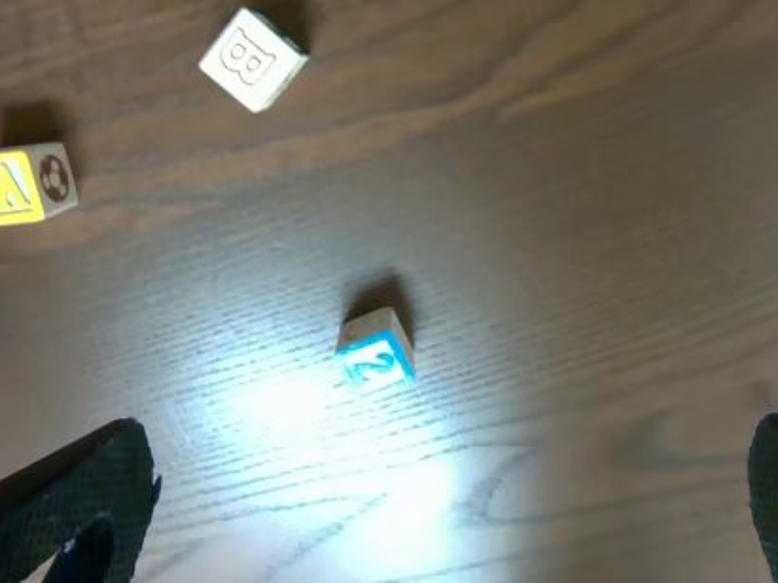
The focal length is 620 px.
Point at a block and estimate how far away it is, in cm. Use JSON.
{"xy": [250, 61], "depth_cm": 24.8}
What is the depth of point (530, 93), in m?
0.289
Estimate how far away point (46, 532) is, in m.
0.074
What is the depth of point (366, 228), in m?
0.301
